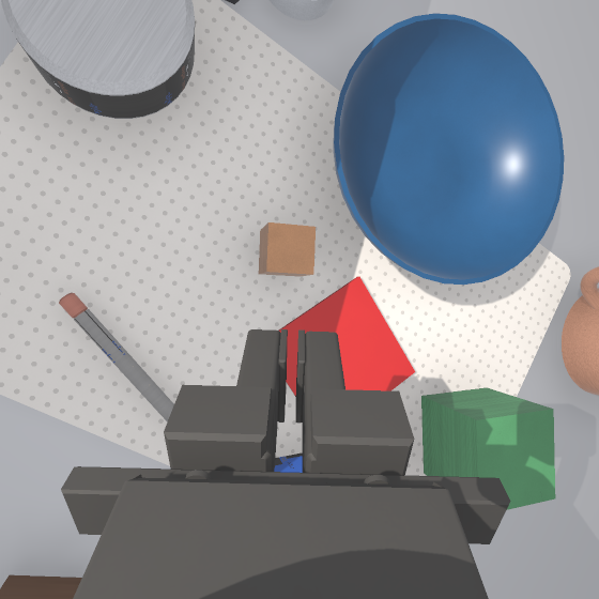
### What's the camera's distance to the block at column 287, row 249?
21.6 centimeters

### What's the z-distance of the pen at column 117, row 354 from the camera?
21.0 centimeters

### Which is farther out, the tile at column 357, row 338 or the can at column 109, row 50?
The tile

### What is the true 3D distance from the tile at column 357, row 338 to the can at column 109, row 50?
20.5 centimeters

### Tell me the distance between the camera and the bowl at column 448, row 149.
27.0 centimeters

